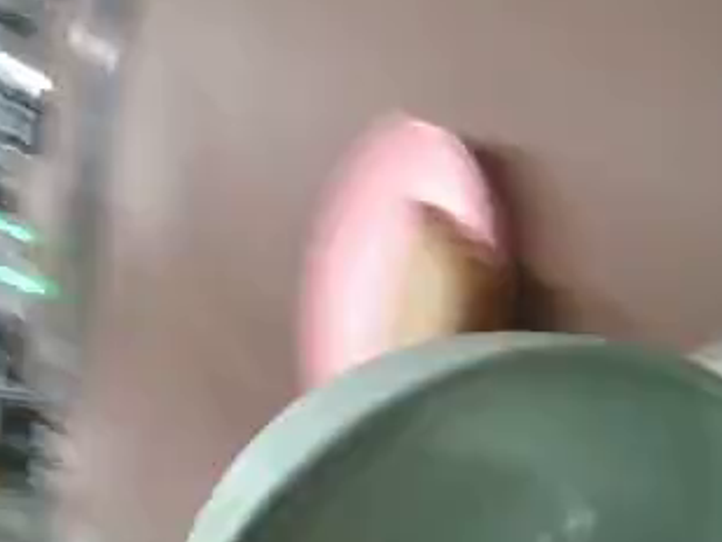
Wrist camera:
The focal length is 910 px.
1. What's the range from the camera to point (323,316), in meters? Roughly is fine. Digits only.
0.60
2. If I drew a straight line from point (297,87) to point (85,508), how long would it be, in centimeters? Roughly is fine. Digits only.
106
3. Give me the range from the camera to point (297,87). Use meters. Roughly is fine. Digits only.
0.80
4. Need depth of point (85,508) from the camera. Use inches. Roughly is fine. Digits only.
62
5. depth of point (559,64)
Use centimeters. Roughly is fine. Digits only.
45
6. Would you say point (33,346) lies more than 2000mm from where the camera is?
Yes.
